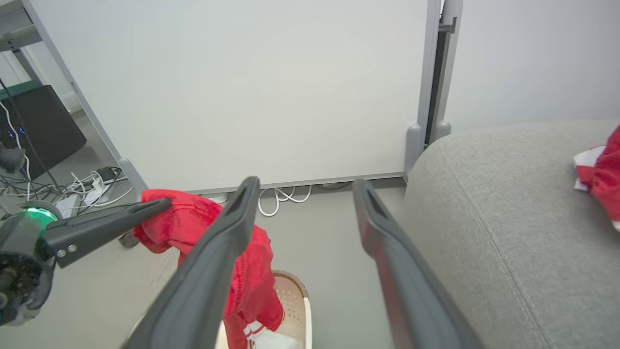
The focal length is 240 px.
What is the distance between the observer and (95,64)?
619 millimetres

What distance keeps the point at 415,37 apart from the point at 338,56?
186 mm

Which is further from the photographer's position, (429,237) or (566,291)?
(429,237)

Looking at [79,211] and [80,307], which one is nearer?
[80,307]

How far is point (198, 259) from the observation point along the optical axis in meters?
0.067

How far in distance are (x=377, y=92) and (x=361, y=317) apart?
547mm

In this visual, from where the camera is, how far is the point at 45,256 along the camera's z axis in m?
0.139

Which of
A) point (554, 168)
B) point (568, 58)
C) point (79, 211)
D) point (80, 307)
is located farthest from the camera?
point (79, 211)

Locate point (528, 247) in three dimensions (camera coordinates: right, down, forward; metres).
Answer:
(0.209, 0.071, 0.215)

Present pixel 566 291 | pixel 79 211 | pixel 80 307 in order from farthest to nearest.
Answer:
pixel 79 211, pixel 80 307, pixel 566 291

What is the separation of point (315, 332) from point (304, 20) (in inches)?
27.39

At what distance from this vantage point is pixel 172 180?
842 millimetres

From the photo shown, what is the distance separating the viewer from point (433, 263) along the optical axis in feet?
1.061

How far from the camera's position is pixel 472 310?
0.229 m

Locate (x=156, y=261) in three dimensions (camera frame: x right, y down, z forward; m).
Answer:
(-0.468, 0.271, 0.715)

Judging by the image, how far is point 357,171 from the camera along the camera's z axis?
0.780m

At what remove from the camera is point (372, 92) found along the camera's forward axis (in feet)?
2.064

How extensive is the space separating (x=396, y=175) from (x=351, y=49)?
0.421m

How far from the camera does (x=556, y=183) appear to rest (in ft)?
0.836

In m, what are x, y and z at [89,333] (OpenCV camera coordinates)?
(-0.548, 0.403, 0.556)

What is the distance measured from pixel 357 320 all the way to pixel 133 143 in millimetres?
834

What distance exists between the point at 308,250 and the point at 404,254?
637 millimetres

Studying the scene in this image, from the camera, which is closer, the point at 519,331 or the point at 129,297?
the point at 519,331
